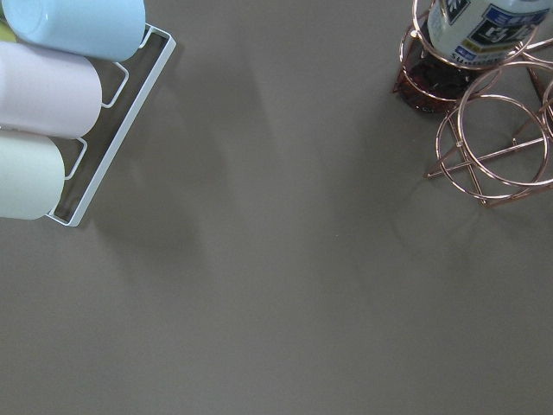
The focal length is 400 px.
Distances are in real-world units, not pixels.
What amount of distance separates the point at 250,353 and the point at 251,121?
0.23 m

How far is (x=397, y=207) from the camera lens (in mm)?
386

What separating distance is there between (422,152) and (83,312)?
0.38 meters

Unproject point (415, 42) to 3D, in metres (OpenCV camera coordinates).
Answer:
(0.108, -0.130, 0.314)

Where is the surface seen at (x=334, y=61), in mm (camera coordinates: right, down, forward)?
(59, -152, 412)

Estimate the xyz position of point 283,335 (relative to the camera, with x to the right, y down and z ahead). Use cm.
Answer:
(0.7, 12.0, 38.6)

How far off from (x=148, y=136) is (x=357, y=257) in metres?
0.25

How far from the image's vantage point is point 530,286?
14.27 inches

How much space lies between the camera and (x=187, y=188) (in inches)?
16.41

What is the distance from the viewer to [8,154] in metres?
0.31

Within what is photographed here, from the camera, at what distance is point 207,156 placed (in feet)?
1.37

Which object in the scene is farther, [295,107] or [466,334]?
[295,107]

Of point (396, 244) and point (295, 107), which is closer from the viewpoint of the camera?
point (396, 244)

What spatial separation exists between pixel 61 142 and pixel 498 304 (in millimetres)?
469

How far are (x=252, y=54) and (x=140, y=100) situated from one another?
0.426ft

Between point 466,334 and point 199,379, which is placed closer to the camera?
point 466,334

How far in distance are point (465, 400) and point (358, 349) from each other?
10.2cm

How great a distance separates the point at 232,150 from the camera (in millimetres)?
415

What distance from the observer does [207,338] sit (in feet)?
1.30

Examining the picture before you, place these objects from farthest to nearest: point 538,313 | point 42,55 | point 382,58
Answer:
point 382,58
point 538,313
point 42,55

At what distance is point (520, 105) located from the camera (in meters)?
0.33

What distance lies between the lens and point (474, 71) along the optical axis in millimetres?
287

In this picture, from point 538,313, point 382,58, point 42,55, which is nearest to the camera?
point 42,55
